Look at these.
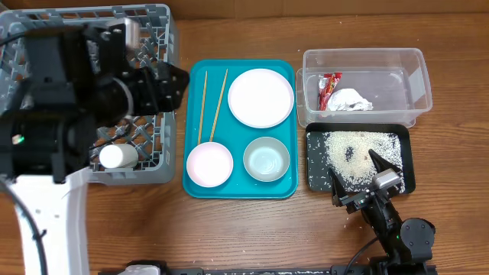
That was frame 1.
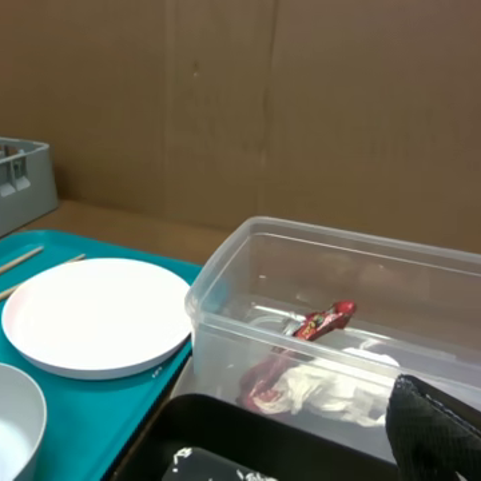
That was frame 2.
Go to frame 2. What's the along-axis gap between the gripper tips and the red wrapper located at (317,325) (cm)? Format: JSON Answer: {"result_cm": 22.1}
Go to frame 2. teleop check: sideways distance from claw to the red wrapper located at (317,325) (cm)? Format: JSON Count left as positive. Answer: {"left_cm": -11.1}
